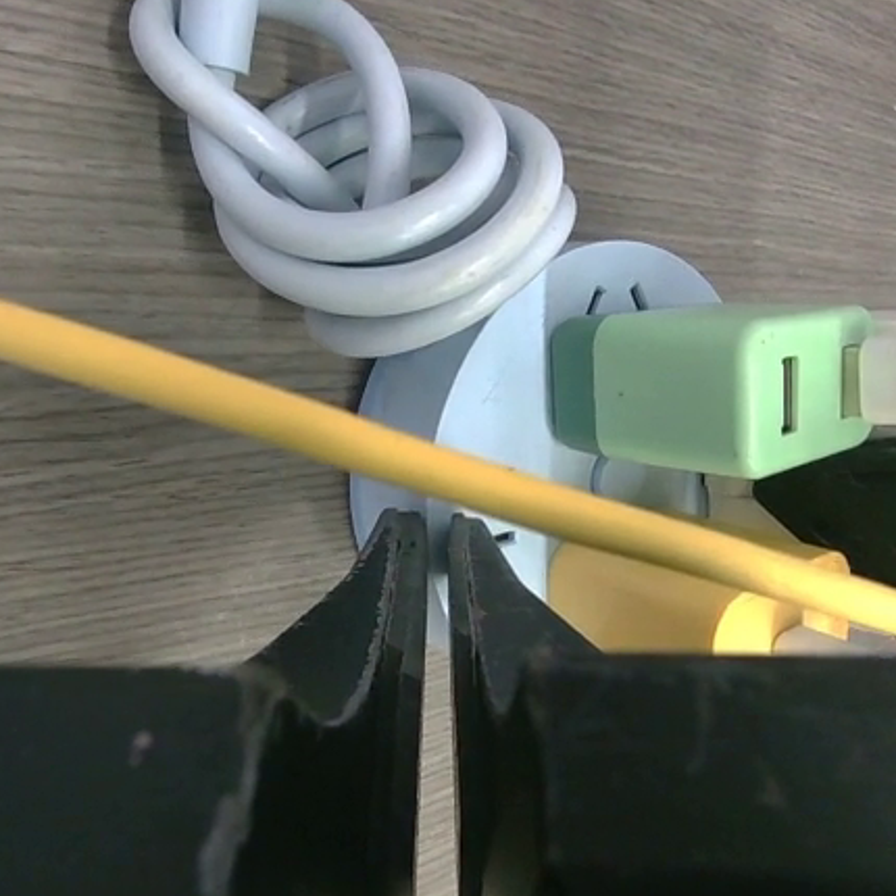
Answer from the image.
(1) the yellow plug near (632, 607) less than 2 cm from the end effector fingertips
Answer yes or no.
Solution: no
